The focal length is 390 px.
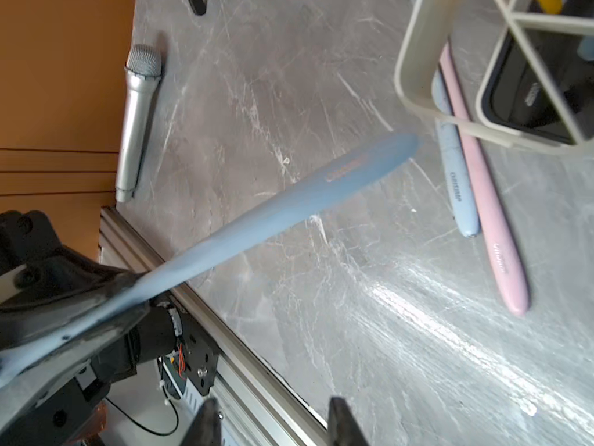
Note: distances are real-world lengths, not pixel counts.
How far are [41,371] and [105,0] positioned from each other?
65.5 centimetres

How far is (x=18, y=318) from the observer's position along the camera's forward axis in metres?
0.128

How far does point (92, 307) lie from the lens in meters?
0.127

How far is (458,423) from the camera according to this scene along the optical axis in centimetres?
28.3

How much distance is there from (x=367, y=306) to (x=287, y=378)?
0.424 feet

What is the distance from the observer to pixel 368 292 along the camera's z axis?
12.74 inches

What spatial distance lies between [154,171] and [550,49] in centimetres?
52.8

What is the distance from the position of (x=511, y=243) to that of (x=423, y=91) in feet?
0.390

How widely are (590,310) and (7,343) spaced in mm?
274

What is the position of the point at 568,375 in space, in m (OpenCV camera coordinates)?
(0.152, 0.079, 0.236)

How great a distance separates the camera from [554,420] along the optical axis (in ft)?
0.797

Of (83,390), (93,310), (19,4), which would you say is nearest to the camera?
(93,310)

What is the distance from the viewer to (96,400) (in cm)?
19.6

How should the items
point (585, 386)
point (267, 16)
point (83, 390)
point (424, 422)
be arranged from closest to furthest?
point (83, 390) → point (585, 386) → point (424, 422) → point (267, 16)

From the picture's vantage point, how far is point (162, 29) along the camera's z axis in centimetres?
52.5

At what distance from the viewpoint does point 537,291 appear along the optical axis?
0.242 m

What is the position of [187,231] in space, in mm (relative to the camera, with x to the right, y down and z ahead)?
(-147, 9, 515)

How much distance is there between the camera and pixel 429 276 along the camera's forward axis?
0.939 ft

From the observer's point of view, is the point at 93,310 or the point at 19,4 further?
the point at 19,4

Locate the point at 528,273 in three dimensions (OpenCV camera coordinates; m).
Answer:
(0.137, 0.027, 0.244)

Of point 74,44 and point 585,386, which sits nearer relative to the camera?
point 585,386

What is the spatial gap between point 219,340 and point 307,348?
0.152 metres

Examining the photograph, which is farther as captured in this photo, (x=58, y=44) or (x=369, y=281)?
(x=58, y=44)
